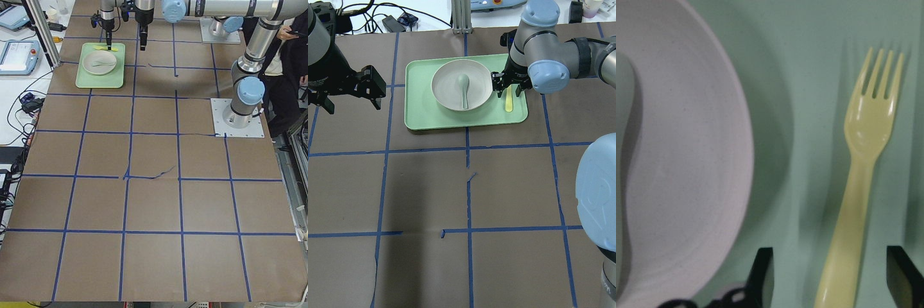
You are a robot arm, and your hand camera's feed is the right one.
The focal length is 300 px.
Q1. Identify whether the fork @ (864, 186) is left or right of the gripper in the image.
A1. My answer: right.

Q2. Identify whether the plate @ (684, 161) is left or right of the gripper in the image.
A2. My answer: left.

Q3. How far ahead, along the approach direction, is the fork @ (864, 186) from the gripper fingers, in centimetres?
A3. It's 1.0 cm.

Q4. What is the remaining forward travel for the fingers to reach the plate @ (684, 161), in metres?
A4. 0.022 m from the fingertips.

